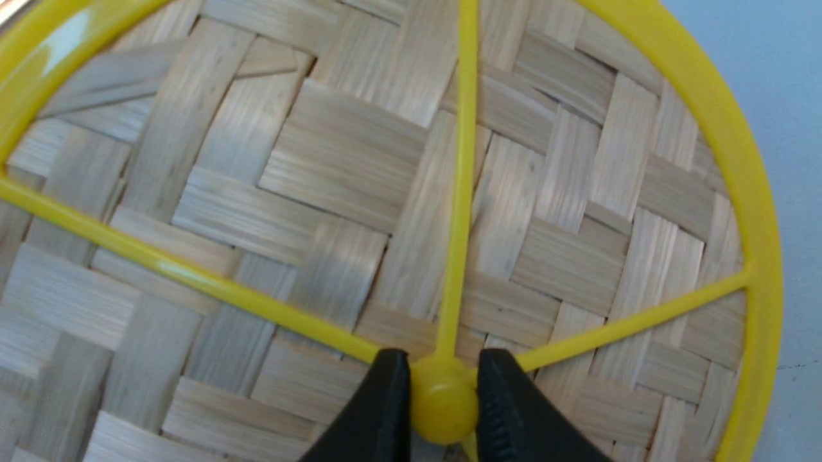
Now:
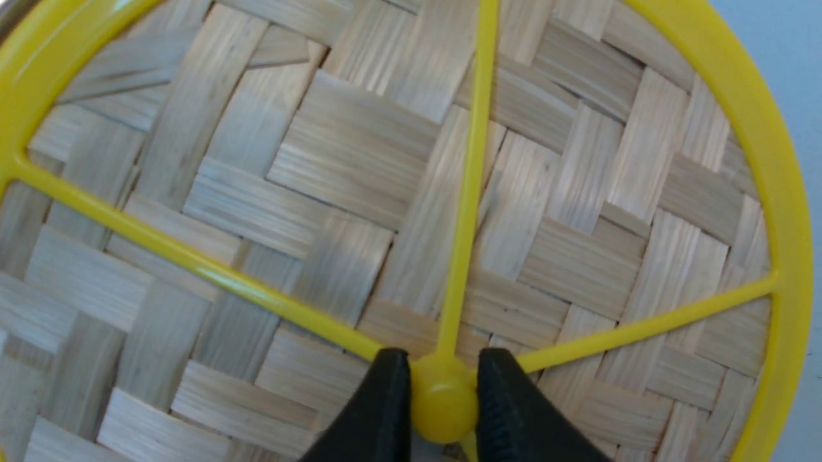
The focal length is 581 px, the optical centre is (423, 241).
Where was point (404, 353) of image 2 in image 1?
on the gripper
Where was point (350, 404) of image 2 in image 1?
on the gripper
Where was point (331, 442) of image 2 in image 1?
on the gripper
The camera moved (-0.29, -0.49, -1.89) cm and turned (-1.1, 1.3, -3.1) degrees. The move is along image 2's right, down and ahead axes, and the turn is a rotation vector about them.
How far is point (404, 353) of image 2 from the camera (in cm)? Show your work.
In image 1: it moves with the camera, so can't triangulate
Depth by eye ≈ 11.1 cm
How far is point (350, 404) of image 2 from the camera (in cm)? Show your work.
In image 1: it moves with the camera, so can't triangulate
Depth by eye ≈ 9.2 cm
